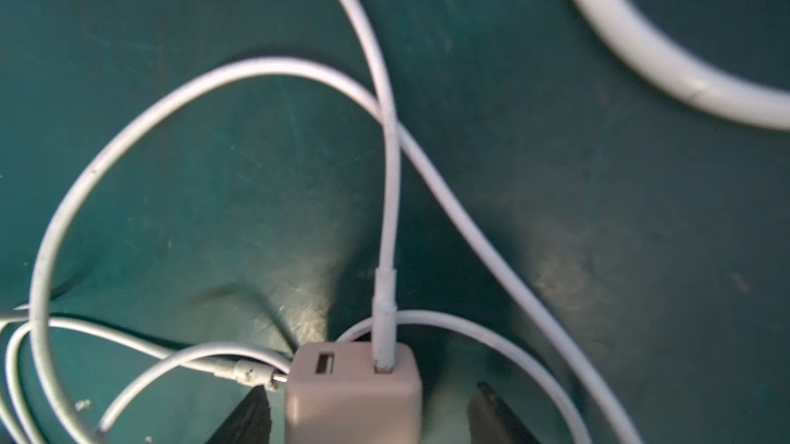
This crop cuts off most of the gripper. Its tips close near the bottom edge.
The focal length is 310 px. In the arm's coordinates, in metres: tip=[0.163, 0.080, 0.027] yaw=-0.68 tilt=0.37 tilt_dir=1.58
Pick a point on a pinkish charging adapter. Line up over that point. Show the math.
Pinkish charging adapter: at (352, 425)
Spot straight below the gripper: (380, 409)
Error right in the picture ≈ -0.005 m
Error up in the picture ≈ 0.003 m
Picture right, in the arm's axes = (cos(yaw), sin(yaw)) = (cos(-0.68), sin(-0.68)) = (0.778, -0.629)
Picture up, in the arm's axes = (-sin(yaw), cos(yaw)) = (0.629, 0.778)
Move = error right × picture right + error up × picture up = -0.005 × (0.778, -0.629) + 0.003 × (0.629, 0.778) = (-0.002, 0.005) m
Target = tip + move = (0.163, 0.080) + (-0.002, 0.005) = (0.161, 0.085) m
Length of the move = √((-0.002)² + 0.005²) = 0.005 m
Lined up before moving (within 0.02 m)? 0.005 < 0.02, so yes
